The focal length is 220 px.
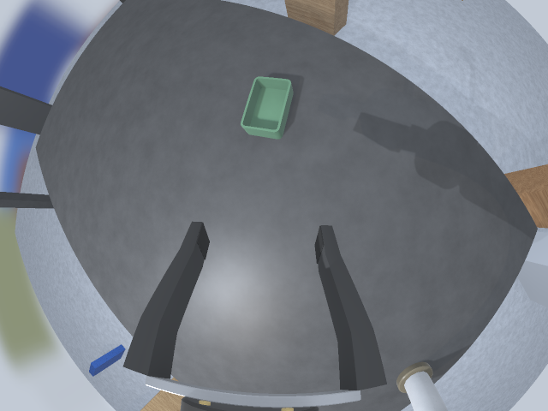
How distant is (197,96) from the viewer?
0.433 meters

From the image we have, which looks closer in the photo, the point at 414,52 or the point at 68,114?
the point at 68,114

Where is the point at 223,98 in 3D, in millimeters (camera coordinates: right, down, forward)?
(-109, -230, 421)

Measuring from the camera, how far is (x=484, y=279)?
305 mm

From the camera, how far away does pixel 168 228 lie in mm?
436

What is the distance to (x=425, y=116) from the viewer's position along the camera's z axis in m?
0.343

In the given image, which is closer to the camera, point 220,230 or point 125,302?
point 220,230

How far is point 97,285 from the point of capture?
49.0 cm

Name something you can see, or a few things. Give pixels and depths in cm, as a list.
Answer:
- tray (267, 107): 39.9 cm

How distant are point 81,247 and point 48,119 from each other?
2.550 ft

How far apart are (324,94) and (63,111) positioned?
1.052 m

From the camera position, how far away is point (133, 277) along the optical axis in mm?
457

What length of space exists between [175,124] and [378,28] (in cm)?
181.2

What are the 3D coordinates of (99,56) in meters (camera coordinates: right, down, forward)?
(-0.712, -0.607, 0.540)

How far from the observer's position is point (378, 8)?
1204 millimetres

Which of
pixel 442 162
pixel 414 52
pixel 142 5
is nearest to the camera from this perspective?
pixel 442 162

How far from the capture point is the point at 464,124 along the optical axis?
3.579 ft

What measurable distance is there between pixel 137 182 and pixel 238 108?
0.299m
